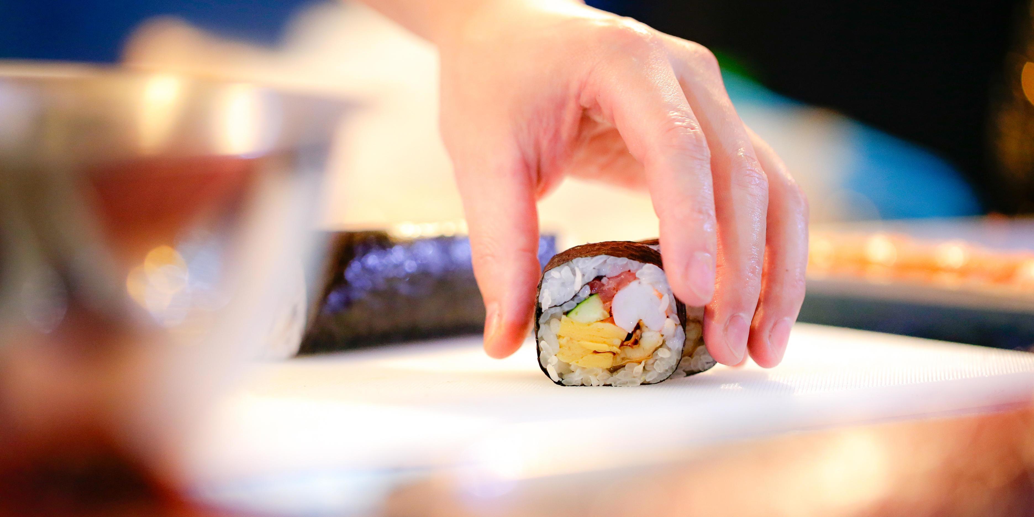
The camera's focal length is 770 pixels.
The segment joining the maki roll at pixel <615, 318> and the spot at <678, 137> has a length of 2.3 inches.
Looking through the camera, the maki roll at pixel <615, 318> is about 9.5 inches away.
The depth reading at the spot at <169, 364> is 3.7 inches.
